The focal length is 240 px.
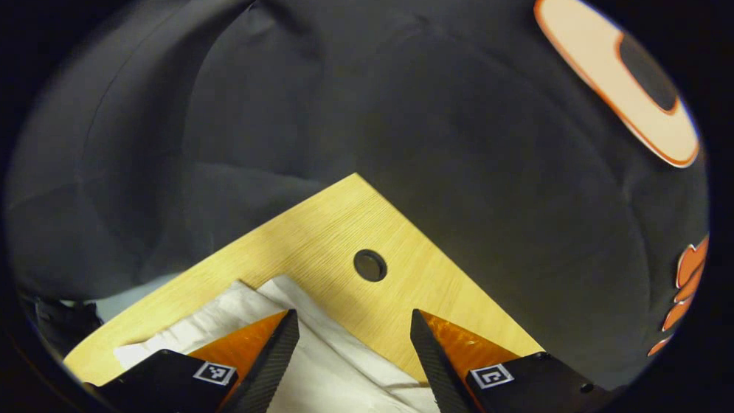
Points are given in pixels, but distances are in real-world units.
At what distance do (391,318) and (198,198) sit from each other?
1.566 ft

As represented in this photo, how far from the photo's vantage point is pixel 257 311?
211mm

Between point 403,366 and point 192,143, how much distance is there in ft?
1.78

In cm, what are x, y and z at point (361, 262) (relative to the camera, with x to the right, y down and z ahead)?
(-0.8, 9.2, 33.3)

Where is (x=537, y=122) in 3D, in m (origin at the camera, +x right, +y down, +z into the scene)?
(0.184, -0.105, 0.190)

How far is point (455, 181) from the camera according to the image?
29.4 centimetres

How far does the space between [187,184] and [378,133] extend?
0.41 m

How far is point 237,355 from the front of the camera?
0.242 feet

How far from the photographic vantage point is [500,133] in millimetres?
223

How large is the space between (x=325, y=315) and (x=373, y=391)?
0.426 feet

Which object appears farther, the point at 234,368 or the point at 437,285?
the point at 437,285

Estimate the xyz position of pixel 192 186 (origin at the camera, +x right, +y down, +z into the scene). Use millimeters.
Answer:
(-372, -53, 406)

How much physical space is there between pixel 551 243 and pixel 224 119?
53.8cm

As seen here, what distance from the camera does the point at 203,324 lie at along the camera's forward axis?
0.17 meters

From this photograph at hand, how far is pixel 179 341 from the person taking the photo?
142 mm

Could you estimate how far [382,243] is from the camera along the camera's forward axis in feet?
1.23

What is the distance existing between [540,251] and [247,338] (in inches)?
13.37

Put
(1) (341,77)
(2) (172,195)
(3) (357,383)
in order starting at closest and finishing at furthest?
(3) (357,383) → (1) (341,77) → (2) (172,195)

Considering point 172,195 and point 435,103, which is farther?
point 172,195

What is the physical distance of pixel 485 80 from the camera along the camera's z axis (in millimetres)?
200

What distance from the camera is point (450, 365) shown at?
73mm

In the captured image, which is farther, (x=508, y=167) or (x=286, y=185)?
(x=286, y=185)

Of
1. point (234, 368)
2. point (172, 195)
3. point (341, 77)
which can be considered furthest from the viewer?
point (172, 195)
